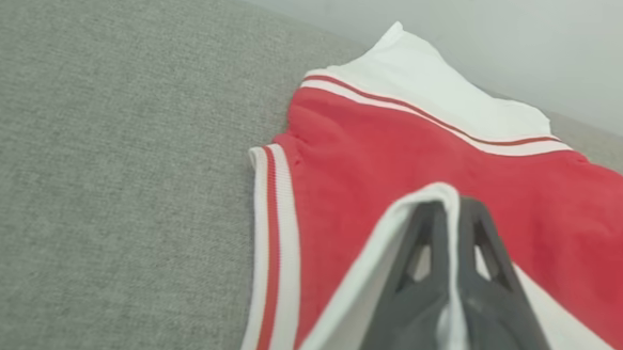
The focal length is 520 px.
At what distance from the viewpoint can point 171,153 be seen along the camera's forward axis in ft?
0.652

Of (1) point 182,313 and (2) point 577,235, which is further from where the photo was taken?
(2) point 577,235

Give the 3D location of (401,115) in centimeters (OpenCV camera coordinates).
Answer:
(4.1, -2.7, 23.4)

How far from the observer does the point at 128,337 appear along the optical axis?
14.9 centimetres

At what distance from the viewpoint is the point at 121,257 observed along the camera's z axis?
16.4 centimetres

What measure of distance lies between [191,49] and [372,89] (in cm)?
8.3

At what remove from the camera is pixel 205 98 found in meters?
0.224

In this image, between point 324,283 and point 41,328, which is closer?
point 41,328

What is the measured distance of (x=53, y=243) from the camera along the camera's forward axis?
0.532 feet

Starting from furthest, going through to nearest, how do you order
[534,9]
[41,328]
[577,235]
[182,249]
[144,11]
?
[534,9]
[144,11]
[577,235]
[182,249]
[41,328]

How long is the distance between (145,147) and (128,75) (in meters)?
0.041

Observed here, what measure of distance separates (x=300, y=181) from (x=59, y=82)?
0.091 meters

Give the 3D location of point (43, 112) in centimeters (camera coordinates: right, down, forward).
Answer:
(-8.7, -2.0, 19.4)

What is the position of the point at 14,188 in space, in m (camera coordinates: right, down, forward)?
(-0.084, 0.004, 0.171)

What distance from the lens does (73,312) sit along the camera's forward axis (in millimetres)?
150

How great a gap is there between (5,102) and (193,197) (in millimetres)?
68

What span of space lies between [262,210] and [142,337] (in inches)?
2.24

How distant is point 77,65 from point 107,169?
54 mm

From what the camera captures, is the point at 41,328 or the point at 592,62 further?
the point at 592,62

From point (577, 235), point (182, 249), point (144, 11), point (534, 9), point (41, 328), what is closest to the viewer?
point (41, 328)

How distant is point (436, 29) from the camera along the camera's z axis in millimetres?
479

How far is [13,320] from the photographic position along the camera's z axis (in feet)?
0.475

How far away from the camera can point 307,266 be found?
17.7 cm
